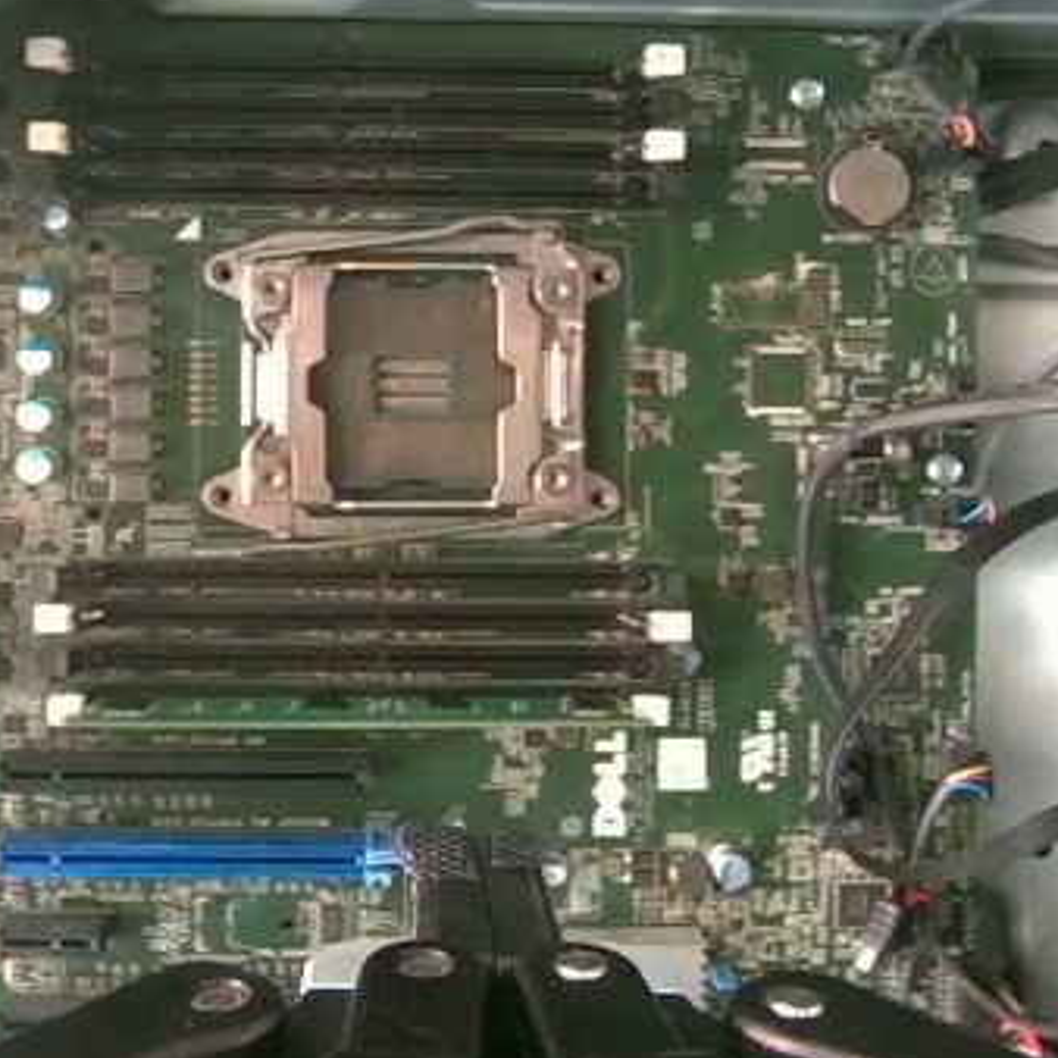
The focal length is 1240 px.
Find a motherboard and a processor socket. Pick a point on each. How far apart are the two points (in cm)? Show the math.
Motherboard: pixel (330, 414), depth ≈ 30.9 cm
Processor socket: pixel (411, 361), depth ≈ 31.0 cm
Difference in the image plane ≈ 2.4 cm
Depth difference = 31.0 - 30.9 = 0.1 cm
Straight-line distance = sqrt(difference in the image plane^2 + depth difference^2) = sqrt(2.4^2 + 0.1^2) = 2.4 cm
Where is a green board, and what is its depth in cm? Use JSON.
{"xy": [762, 323], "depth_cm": 31.4}
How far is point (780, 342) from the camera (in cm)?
31.4
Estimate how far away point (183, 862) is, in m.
0.303
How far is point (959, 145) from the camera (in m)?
0.303
